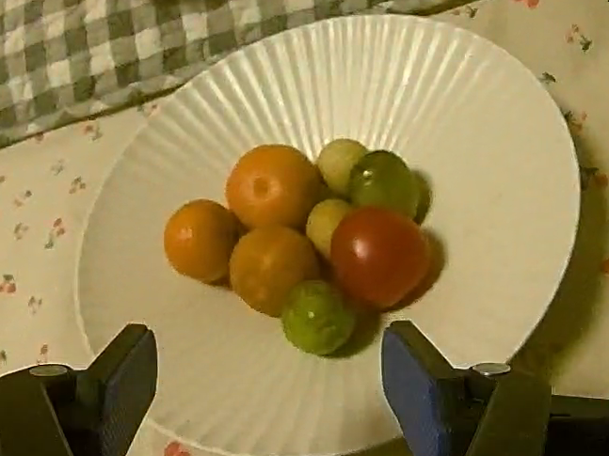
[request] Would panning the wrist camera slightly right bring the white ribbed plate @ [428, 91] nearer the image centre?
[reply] yes
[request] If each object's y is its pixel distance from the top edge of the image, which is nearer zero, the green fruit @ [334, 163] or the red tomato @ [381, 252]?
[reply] the green fruit
